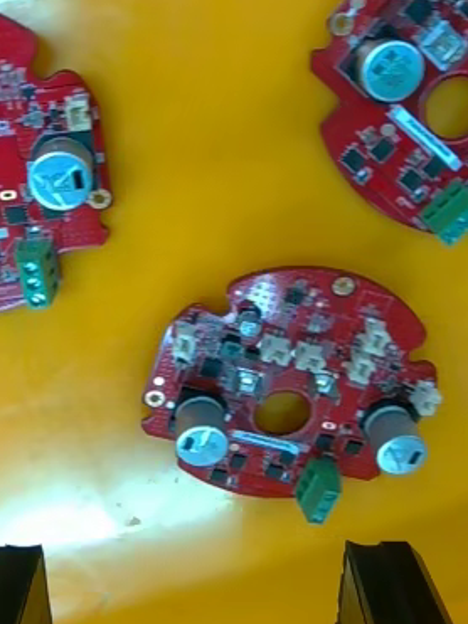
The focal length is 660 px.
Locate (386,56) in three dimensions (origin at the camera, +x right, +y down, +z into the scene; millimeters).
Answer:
(39, -66, 167)

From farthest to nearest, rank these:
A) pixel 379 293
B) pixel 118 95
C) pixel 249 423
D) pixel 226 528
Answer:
pixel 226 528, pixel 249 423, pixel 379 293, pixel 118 95

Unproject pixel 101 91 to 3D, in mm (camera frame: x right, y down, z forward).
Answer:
(-37, -62, 180)

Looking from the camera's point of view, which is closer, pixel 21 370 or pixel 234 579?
pixel 21 370

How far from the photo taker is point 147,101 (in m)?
0.183

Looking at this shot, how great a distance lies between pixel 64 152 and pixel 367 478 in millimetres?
154

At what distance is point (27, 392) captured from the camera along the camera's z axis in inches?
8.43

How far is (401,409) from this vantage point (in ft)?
0.726

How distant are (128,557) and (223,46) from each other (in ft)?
0.590

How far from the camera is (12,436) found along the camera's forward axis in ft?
0.721

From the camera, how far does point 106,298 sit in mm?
205

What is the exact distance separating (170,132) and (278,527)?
0.489ft

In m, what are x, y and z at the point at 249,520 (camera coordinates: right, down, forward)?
(0.005, 0.075, 0.248)

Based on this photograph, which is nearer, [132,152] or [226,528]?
[132,152]

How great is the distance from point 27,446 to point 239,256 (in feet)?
0.313

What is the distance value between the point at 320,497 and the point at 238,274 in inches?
3.07

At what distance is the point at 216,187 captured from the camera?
0.197 meters

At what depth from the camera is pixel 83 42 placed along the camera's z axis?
0.570ft

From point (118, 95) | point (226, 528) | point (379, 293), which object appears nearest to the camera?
point (118, 95)

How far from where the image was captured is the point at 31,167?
0.531ft

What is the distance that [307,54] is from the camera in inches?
7.28

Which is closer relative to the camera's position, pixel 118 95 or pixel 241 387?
pixel 118 95

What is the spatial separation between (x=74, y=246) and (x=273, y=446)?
95 millimetres
